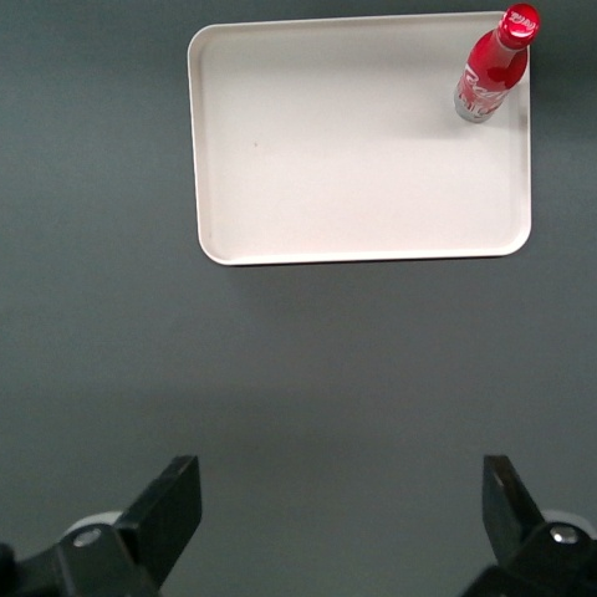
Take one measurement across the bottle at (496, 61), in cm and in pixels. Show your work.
Physical size ≈ 4.9 cm
Endpoints: (474, 46), (520, 77)
Size in pixels = √((520 - 474)² + (77 - 46)²) = 55 px
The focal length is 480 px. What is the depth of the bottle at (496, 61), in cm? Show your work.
Depth = focal length · physical size / size in pixels = 480 · 4.9 / 55 = 42.8 cm
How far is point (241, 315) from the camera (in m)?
0.554
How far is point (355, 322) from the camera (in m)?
0.553
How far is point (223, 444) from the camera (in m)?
0.570
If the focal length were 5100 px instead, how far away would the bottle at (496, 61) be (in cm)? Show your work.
Depth = focal length · physical size / size in pixels = 5100 · 4.9 / 55 = 454.4 cm
